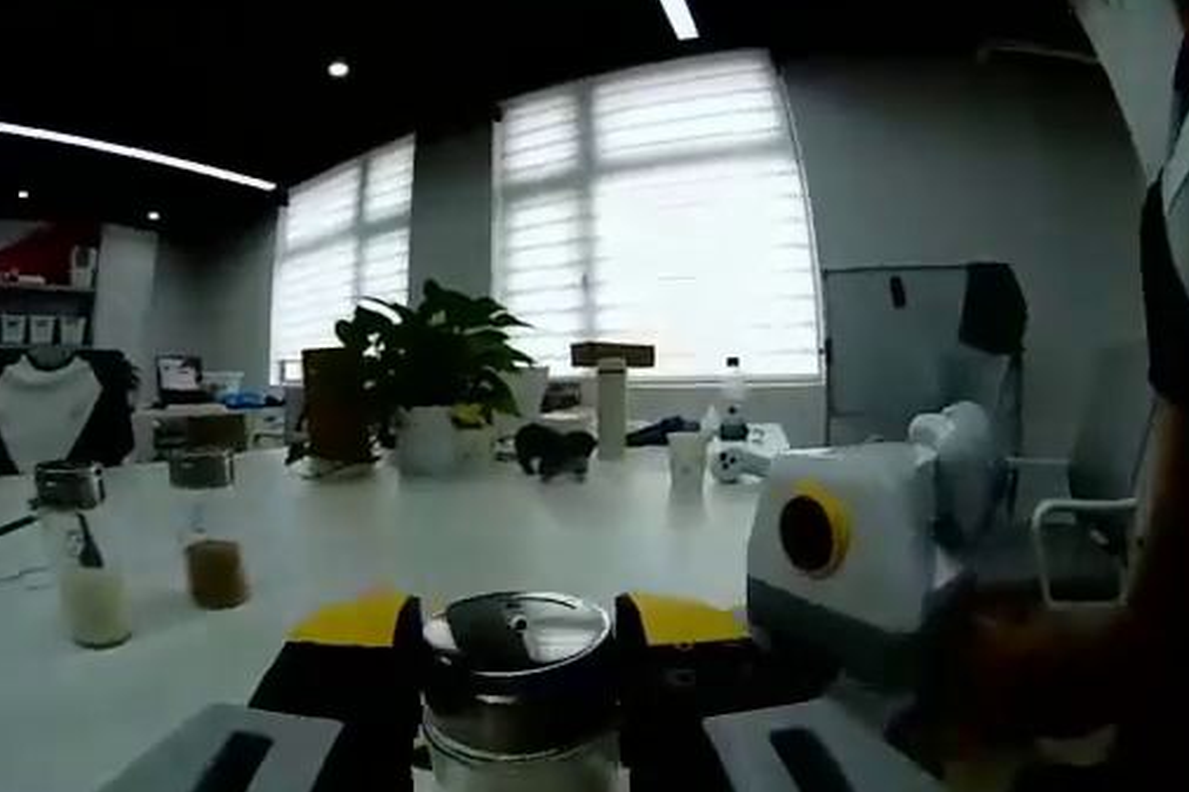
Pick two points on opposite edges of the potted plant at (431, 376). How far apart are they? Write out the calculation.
Actual size ≈ 29.0 cm
Edges: (368, 401), (510, 346)
Size in the image = sqrt((510 - 368)^2 + (401 - 346)^2) = 152 px
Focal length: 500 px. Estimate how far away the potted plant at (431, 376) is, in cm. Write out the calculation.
Distance from the camera = focal length * actual size / size in the image = 500 * 29.0 / 152 = 95.4 cm
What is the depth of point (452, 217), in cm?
291.1
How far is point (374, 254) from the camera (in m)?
3.312
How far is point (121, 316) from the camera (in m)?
3.582
